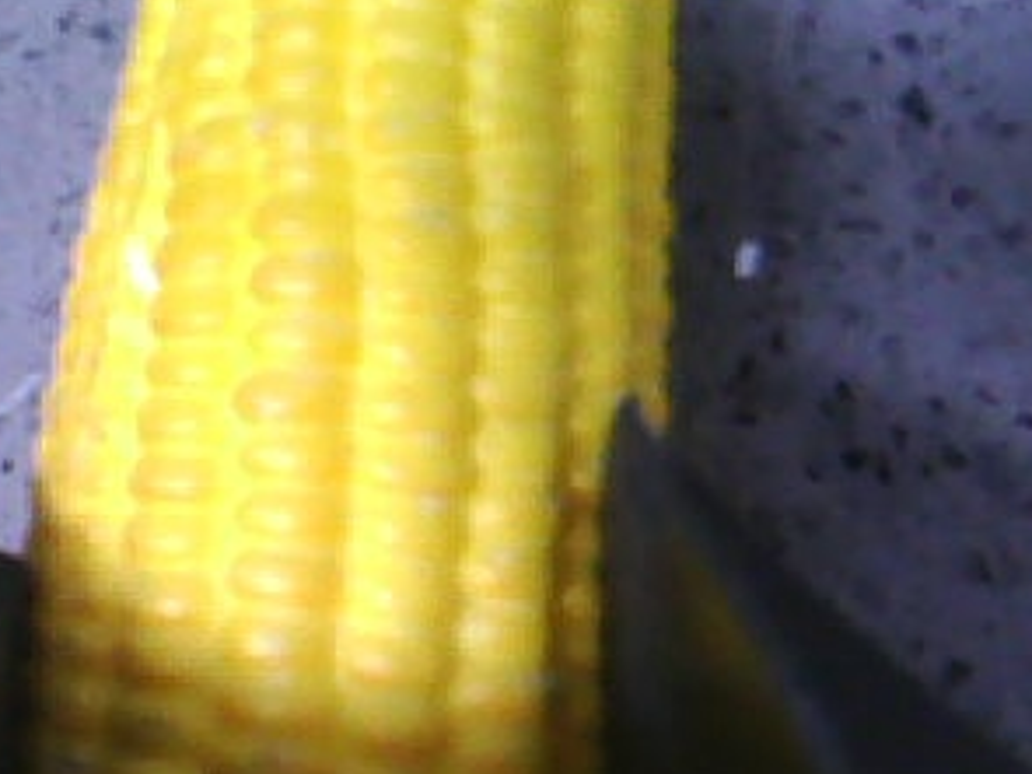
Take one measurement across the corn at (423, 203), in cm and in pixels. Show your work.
Actual span ≈ 4.0 cm
Endpoints: (97, 195), (667, 209)
Apparent span = √((667 - 97)² + (209 - 195)²) = 570 px
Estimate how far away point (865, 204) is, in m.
0.157
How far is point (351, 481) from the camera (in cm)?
10.2
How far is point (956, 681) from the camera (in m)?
0.146
